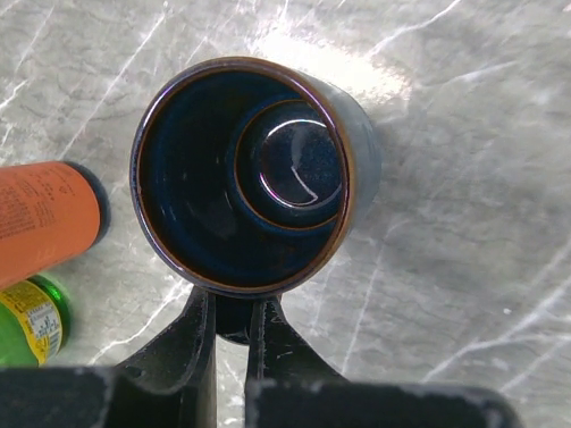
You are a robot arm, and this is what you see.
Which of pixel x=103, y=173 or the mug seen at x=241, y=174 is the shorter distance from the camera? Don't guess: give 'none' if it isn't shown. mug seen at x=241, y=174
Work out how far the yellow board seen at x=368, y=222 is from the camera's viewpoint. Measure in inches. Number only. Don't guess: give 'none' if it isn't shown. none
